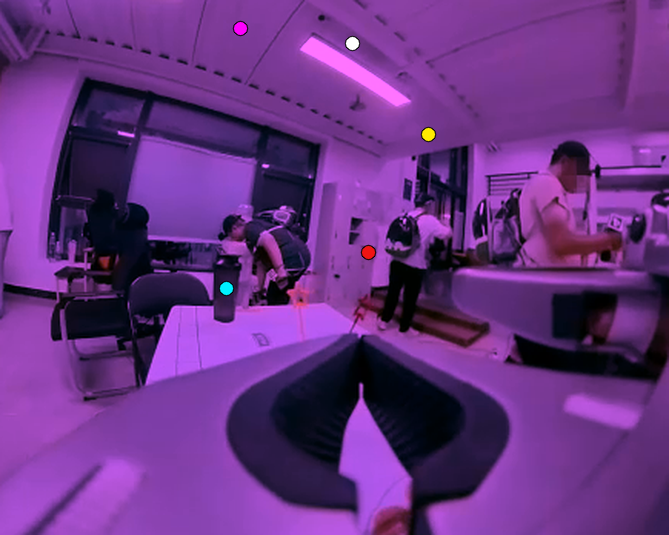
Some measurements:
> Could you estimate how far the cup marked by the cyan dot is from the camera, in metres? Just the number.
0.7
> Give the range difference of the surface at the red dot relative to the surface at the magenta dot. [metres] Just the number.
2.2
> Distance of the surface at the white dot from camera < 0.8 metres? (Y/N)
N
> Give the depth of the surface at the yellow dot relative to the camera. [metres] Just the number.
3.1
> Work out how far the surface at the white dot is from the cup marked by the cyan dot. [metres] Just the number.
2.3
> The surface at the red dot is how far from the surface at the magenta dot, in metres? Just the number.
3.3
